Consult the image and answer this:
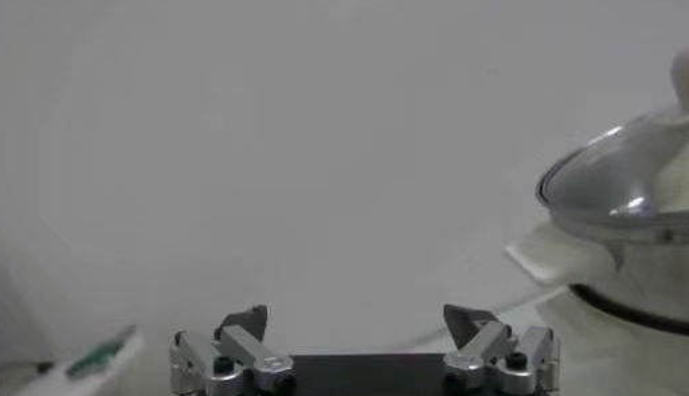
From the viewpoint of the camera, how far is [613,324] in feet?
0.943

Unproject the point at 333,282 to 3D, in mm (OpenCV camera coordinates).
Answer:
(-17, 126, 653)

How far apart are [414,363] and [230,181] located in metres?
0.514

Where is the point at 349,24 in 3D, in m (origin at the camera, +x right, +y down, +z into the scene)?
(0.007, -0.231, 0.594)

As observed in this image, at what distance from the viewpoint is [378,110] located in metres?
0.610

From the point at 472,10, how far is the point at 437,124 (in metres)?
0.151

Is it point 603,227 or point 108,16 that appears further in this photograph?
point 108,16

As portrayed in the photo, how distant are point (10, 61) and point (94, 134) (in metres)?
0.159

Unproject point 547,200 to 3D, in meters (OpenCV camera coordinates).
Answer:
(0.151, 0.002, 0.331)

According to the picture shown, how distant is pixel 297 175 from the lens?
0.631 metres

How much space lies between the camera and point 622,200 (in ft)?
1.316

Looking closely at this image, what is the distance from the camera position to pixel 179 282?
667 millimetres

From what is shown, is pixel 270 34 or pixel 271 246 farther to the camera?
pixel 271 246

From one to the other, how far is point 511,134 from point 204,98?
42.7cm

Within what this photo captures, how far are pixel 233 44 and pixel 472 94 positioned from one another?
1.091ft

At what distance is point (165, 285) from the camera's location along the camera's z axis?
2.194 ft

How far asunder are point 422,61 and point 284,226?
0.299m

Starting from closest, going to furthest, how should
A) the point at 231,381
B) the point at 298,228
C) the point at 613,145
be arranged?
1. the point at 231,381
2. the point at 613,145
3. the point at 298,228

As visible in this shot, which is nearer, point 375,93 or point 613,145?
point 613,145

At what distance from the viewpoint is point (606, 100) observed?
59.1 centimetres

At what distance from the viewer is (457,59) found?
0.594 meters

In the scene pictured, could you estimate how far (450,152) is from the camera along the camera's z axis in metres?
0.614

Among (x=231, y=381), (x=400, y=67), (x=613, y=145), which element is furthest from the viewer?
(x=400, y=67)
